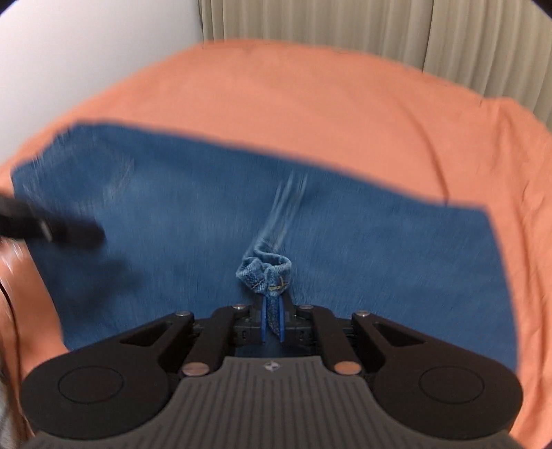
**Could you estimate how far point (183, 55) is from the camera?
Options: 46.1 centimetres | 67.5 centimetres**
67.5 centimetres

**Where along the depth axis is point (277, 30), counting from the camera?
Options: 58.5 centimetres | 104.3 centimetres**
104.3 centimetres

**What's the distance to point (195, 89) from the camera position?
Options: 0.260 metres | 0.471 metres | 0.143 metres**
0.471 metres

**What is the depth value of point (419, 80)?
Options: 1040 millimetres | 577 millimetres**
577 millimetres

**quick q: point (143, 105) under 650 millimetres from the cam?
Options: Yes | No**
Yes

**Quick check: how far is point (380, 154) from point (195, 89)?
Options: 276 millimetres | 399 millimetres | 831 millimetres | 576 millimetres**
399 millimetres

